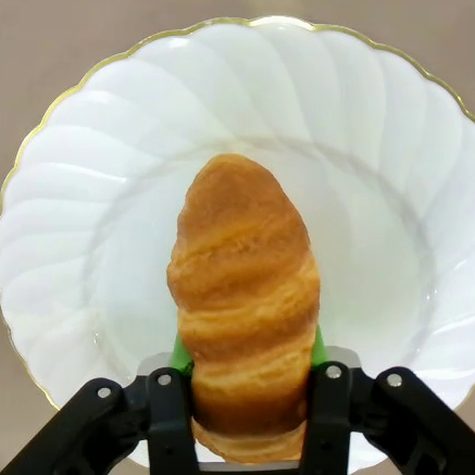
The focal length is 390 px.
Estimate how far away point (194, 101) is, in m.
0.118
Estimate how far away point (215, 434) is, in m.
0.104
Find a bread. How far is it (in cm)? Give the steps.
Position in the image: (247, 301)
Edges: (178, 312), (319, 304)
Size in the image = sqrt((319 - 178)^2 + (312 - 304)^2) = 141 px
Real size: about 4.0 cm
Depth = focal length * real size / size in the image = 390 * 4.0 / 141 = 11.1 cm
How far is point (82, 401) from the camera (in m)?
0.090
